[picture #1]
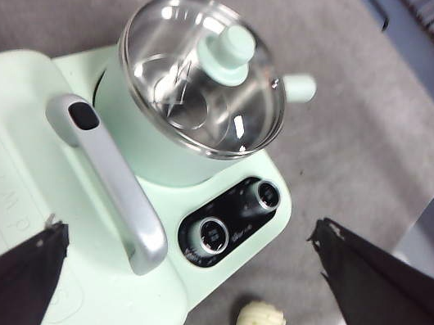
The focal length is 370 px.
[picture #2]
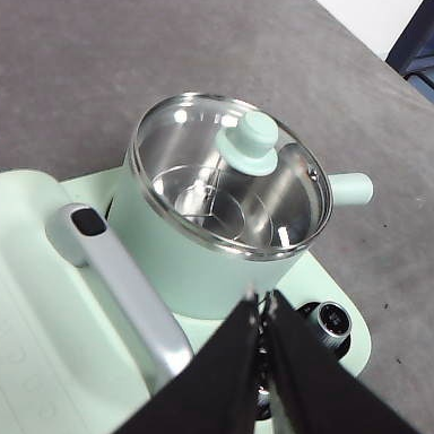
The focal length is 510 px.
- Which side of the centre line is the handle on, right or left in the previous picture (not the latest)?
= left
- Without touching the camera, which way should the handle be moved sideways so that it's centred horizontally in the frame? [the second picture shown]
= left
